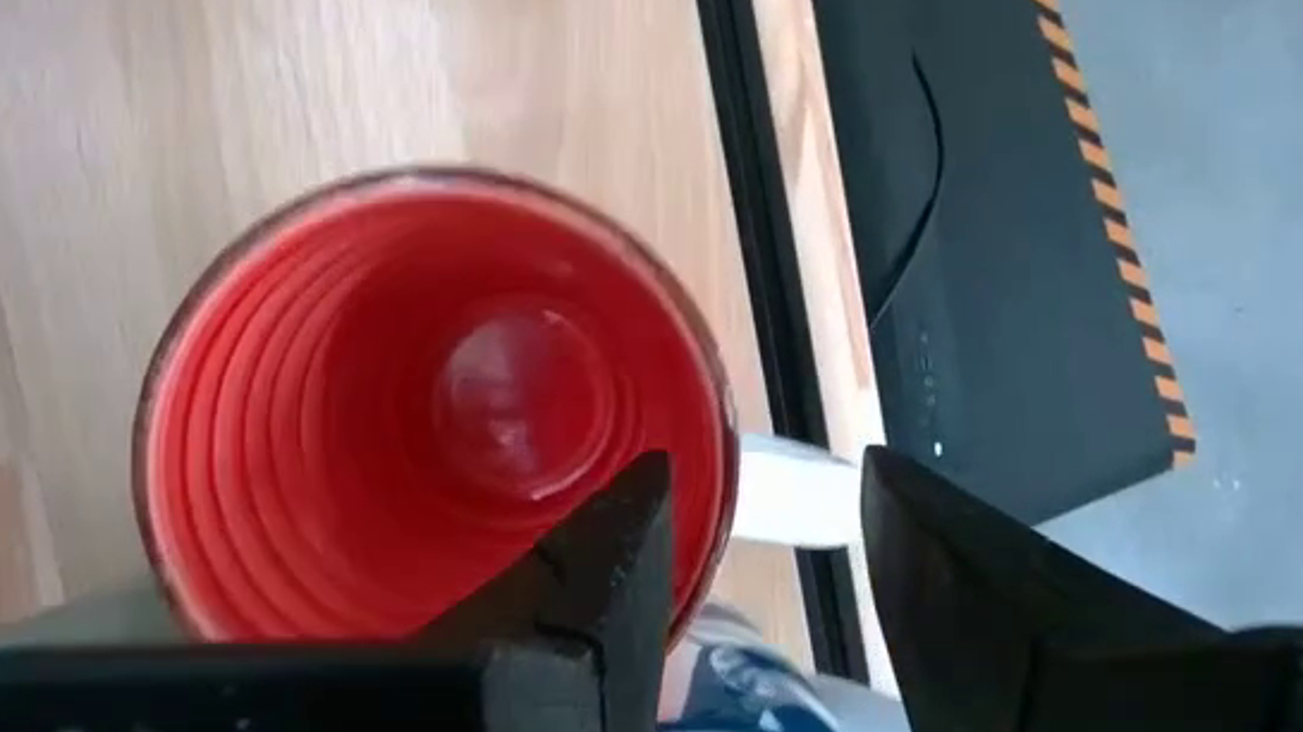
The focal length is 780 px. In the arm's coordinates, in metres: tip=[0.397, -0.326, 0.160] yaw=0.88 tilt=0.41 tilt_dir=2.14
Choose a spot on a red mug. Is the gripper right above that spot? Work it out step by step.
Red mug: pixel (343, 438)
Going straight down, the gripper lands at: (760, 472)
Offset right in the image ~ -0.075 m
Offset up in the image ~ 0.001 m
Image right, in the arm's axes = (cos(yaw), sin(yaw)) = (cos(0.88), sin(0.88)) = (0.637, 0.771)
Image up, in the arm's axes = (-sin(yaw), cos(yaw)) = (-0.771, 0.637)
Move = offset right * image right + offset up * image up = -0.075 * (0.637, 0.771) + 0.001 * (-0.771, 0.637) = (-0.049, -0.057) m
Target = tip + move = (0.397, -0.326) + (-0.049, -0.057) = (0.348, -0.383) m
Length of the move = sqrt((-0.049)**2 + (-0.057)**2) = 0.075 m
Lined up (within 0.02 m)? 0.075 >= 0.02, so no
